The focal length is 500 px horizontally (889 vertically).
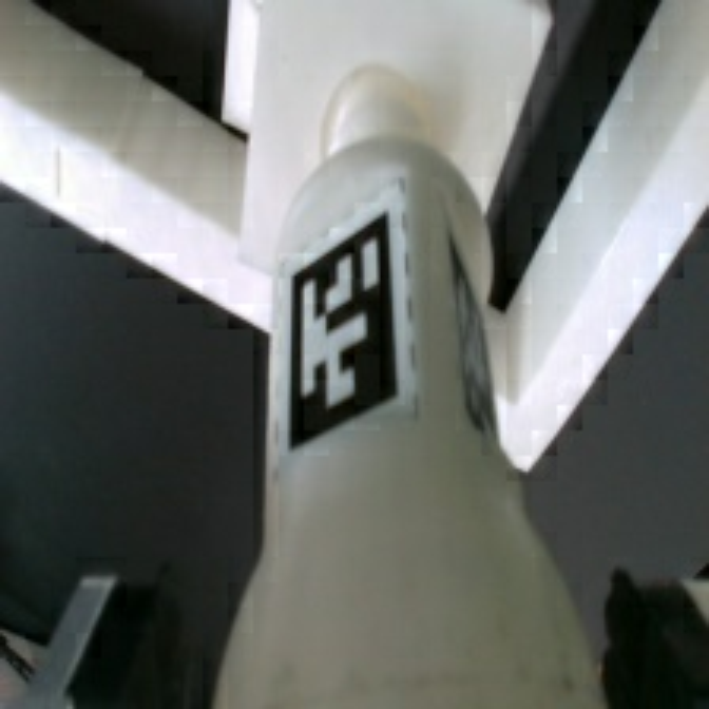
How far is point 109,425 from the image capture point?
25.5 centimetres

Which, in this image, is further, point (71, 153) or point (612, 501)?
point (612, 501)

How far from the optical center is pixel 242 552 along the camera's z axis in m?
0.30

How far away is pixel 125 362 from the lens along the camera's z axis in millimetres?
236

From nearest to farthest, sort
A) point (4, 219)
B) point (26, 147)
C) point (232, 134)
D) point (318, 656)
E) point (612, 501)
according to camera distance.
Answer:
point (318, 656) → point (26, 147) → point (232, 134) → point (4, 219) → point (612, 501)

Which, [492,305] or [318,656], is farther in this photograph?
[492,305]

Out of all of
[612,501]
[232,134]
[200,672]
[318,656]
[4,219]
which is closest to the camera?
[318,656]

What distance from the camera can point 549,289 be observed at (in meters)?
0.19

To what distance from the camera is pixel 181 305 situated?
0.721ft

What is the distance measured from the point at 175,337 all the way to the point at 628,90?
18.9cm

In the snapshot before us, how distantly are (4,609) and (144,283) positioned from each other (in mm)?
222

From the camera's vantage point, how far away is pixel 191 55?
174mm

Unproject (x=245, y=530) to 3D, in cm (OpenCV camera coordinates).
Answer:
(-6.6, 5.9, 28.8)

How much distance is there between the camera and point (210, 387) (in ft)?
0.79

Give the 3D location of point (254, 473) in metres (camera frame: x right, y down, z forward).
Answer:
(-0.056, 0.037, 0.266)

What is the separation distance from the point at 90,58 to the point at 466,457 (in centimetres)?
15.3

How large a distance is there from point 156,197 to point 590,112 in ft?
0.48

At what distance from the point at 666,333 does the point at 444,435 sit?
0.601ft

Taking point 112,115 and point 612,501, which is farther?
point 612,501

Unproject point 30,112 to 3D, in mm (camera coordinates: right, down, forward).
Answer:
(-98, -40, 149)

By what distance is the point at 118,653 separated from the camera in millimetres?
72

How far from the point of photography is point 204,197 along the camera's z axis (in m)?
0.17

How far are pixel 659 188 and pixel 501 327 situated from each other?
0.07m
